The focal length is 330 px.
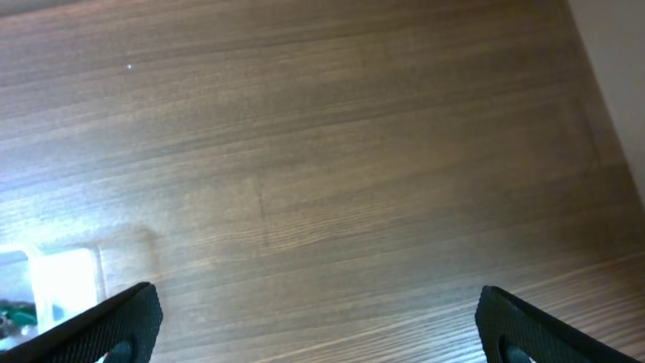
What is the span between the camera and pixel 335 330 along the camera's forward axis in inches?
15.64

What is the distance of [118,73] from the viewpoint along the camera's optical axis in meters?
0.427

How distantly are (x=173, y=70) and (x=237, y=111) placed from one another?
0.336 ft

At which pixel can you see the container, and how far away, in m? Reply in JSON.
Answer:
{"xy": [55, 282], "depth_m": 0.389}

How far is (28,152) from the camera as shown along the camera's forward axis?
409 mm

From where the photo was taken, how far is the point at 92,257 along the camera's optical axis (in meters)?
0.395

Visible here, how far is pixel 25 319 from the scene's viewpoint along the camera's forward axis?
37.6 cm

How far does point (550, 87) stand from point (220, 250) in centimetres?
49.8

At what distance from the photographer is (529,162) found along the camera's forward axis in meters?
0.437

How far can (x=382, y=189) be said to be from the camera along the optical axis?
422 mm

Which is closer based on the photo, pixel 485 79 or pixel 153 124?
pixel 153 124

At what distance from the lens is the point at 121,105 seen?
422mm

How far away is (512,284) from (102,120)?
0.567m

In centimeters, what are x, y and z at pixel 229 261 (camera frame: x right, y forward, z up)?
(-11.1, 40.2, -10.0)

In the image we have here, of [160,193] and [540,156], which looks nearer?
[160,193]

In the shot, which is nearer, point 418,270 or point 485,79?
point 418,270

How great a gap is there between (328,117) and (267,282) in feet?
0.734

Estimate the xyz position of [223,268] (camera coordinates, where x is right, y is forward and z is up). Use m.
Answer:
(-0.118, 0.401, -0.108)
